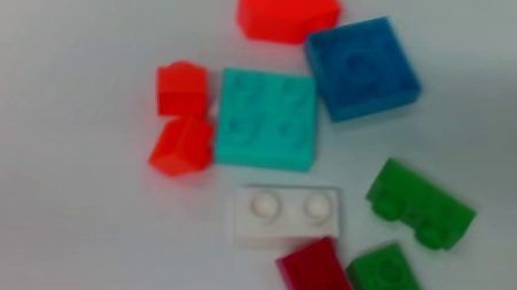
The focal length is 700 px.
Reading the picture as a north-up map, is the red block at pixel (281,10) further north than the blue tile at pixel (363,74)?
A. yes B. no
A
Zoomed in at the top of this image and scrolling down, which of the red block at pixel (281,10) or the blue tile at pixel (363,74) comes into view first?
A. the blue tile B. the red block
B
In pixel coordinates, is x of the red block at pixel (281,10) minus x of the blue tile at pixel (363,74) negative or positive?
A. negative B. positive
A
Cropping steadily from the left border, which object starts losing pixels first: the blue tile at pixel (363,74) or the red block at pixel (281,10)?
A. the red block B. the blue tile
A
